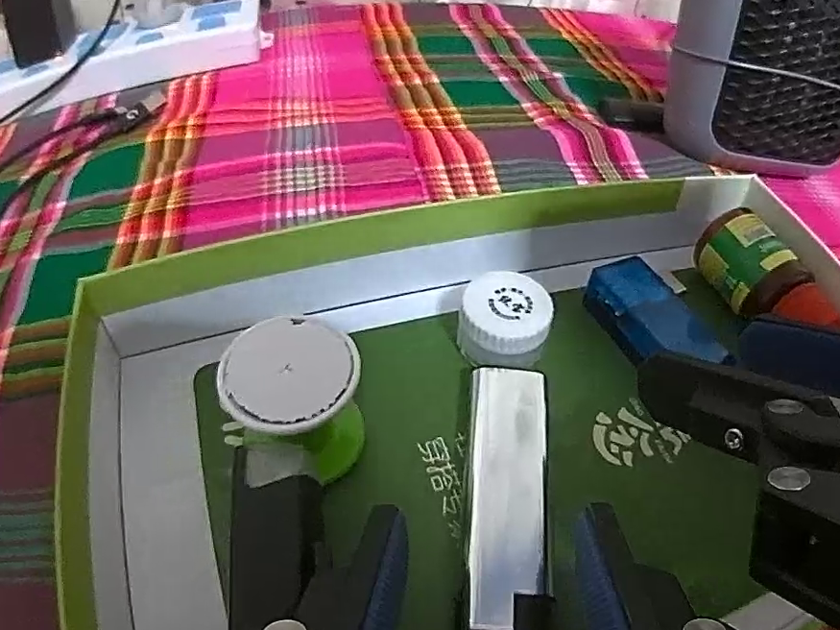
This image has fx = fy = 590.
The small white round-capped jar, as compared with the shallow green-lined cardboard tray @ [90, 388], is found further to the right in the image.
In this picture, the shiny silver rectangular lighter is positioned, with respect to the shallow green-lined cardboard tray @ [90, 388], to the right.
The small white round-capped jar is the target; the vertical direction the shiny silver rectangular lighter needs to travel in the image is up.
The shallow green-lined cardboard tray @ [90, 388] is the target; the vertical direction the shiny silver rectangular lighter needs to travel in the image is up.
